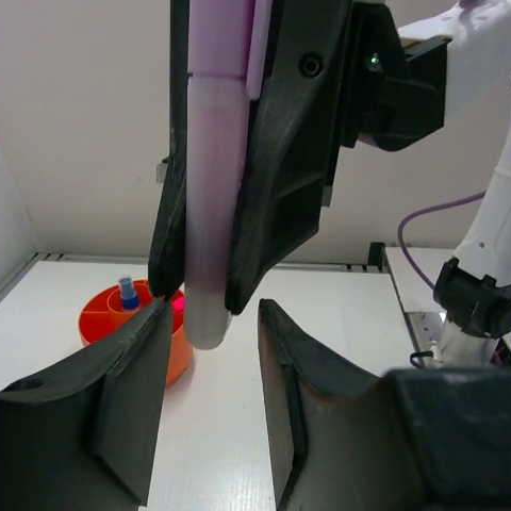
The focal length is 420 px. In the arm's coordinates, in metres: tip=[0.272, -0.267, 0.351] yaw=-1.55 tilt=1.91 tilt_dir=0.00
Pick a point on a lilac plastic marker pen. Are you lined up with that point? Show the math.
Lilac plastic marker pen: pixel (227, 53)
Going straight down, the gripper lands at: (212, 306)
Offset right in the picture ≈ 0.011 m
Offset up in the picture ≈ -0.010 m (as if seen from straight overhead; perspective puts the point's pixel above the landing spot)
Picture right, in the arm's axes = (cos(yaw), sin(yaw)) = (cos(-1.55), sin(-1.55)) = (0.021, -1.000)
Picture up, in the arm's axes = (-sin(yaw), cos(yaw)) = (1.000, 0.021)
Move = offset right × picture right + offset up × picture up = 0.011 × (0.021, -1.000) + (-0.010) × (1.000, 0.021) = (-0.010, -0.011) m
New position = tip + move = (0.272, -0.267) + (-0.010, -0.011) = (0.262, -0.278) m
Length of the move = √((-0.010)² + (-0.011)²) = 0.015 m
Lined up (within 0.02 m)? 0.015 < 0.02, so yes
